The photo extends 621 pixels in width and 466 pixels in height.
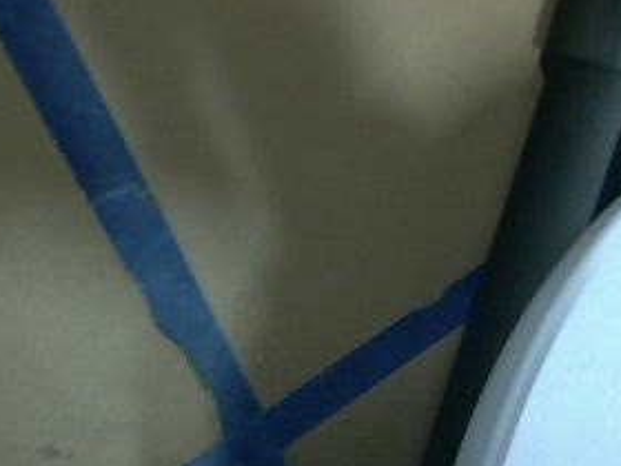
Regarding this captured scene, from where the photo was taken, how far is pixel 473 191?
204mm

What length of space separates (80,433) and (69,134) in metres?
0.05

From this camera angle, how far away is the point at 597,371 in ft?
0.68

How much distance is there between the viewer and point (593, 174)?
0.19 m

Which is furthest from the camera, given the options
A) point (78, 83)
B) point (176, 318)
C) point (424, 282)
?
point (424, 282)

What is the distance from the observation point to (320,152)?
0.18m

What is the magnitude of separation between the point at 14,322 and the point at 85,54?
0.150 ft

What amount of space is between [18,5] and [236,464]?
95 millimetres

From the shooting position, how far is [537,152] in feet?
0.64

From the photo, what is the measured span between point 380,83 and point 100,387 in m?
0.07

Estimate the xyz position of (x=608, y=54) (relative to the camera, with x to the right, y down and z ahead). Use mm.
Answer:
(54, -32, 188)

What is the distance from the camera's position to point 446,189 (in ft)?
0.66

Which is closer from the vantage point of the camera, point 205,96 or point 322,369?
point 205,96

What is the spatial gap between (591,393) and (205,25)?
106mm

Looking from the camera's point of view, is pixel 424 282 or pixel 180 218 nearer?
pixel 180 218

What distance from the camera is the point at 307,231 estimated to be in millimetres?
189

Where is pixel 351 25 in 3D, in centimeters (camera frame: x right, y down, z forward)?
(0.7, -3.7, 18.0)

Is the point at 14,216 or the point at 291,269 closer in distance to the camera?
the point at 14,216

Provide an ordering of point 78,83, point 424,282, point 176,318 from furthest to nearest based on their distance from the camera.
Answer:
point 424,282, point 176,318, point 78,83

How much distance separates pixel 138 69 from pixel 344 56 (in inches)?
1.51

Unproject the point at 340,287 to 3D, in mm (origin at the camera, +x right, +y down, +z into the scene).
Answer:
(6, 10, 196)

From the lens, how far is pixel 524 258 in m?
0.20

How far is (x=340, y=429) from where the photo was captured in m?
0.21
